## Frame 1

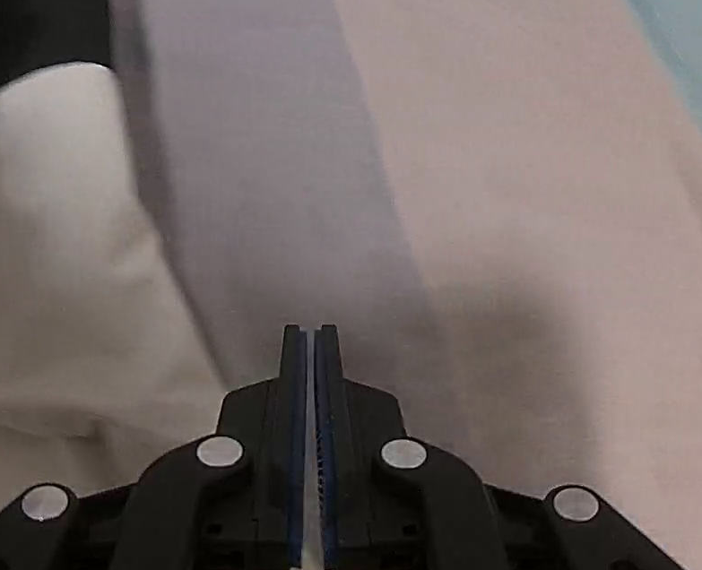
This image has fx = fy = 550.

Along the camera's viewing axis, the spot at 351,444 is 9 cm out.
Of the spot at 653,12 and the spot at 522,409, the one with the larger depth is the spot at 653,12.
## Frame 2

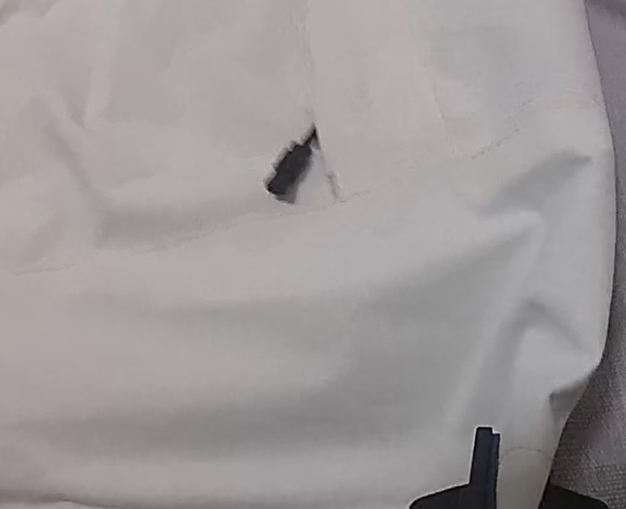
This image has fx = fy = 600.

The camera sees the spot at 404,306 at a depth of 13 cm.
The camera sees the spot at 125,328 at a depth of 16 cm.
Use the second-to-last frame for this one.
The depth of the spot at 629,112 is 20 cm.
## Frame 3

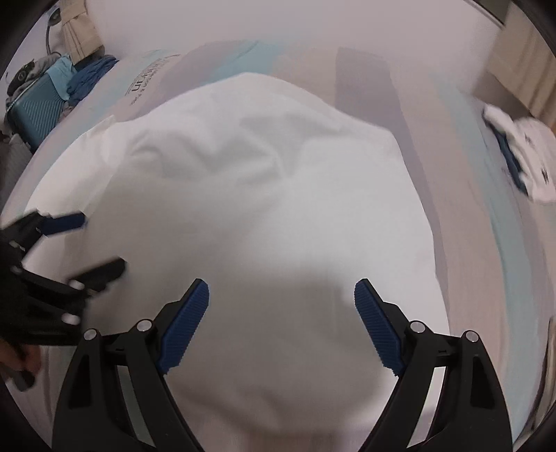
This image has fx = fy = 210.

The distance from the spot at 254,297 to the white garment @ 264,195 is 10 cm.
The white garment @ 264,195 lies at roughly 20 cm from the camera.
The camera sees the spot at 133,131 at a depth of 24 cm.
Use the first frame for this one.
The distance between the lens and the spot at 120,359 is 17 cm.
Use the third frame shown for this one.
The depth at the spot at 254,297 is 15 cm.
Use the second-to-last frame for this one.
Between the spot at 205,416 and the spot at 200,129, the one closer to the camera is the spot at 205,416.
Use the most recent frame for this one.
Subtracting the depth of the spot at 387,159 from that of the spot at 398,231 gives -5 cm.
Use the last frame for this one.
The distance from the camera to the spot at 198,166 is 22 cm.
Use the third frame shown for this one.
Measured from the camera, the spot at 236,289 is 16 cm away.
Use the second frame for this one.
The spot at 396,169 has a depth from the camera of 15 cm.
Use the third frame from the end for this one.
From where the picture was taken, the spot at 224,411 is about 9 cm away.
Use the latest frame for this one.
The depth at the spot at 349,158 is 23 cm.
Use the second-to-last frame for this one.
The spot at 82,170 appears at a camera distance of 21 cm.
